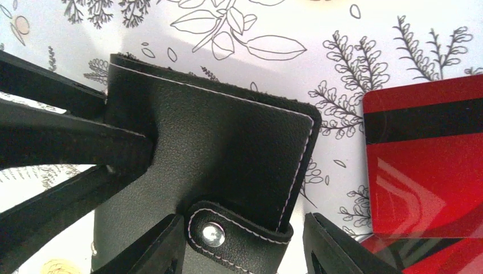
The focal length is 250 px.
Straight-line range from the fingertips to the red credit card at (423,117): 7.2 cm.
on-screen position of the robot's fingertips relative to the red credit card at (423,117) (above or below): Below.
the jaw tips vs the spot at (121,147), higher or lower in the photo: Lower.
